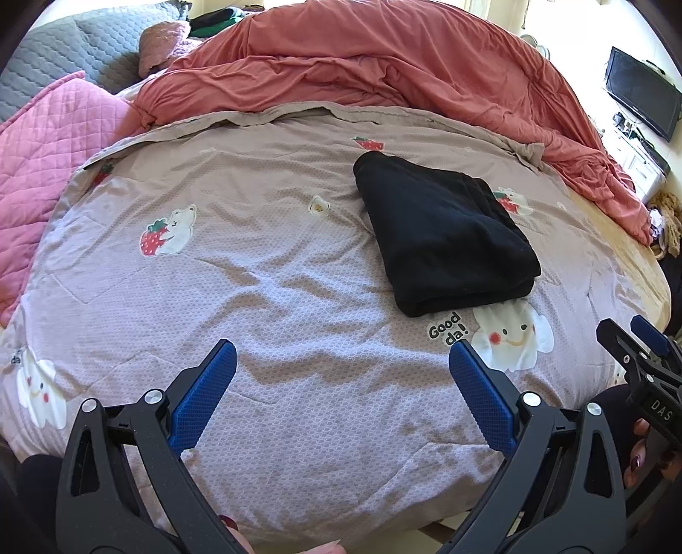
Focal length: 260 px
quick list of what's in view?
A bed with a printed cover, a folded black cloth, a coral blanket, pink and grey-blue quilted fabric, a wall-mounted screen and gripper fingers with blue pads.
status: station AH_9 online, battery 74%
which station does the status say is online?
AH_9
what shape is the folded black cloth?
It's folded into a rough rectangle.
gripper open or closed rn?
Open
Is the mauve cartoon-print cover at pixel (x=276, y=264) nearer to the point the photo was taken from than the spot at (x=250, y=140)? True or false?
true
